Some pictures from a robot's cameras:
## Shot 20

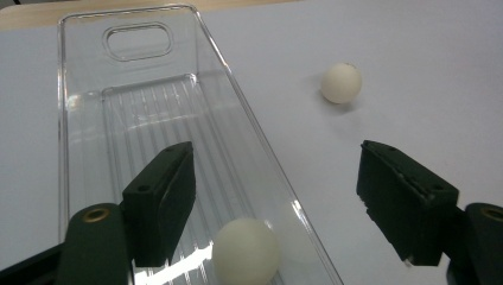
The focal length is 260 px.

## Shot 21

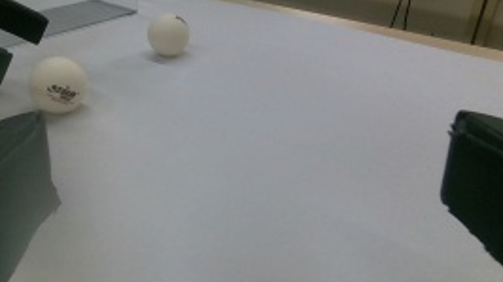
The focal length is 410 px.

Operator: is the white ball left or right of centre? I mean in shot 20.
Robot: Right
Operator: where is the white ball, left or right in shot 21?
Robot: Left
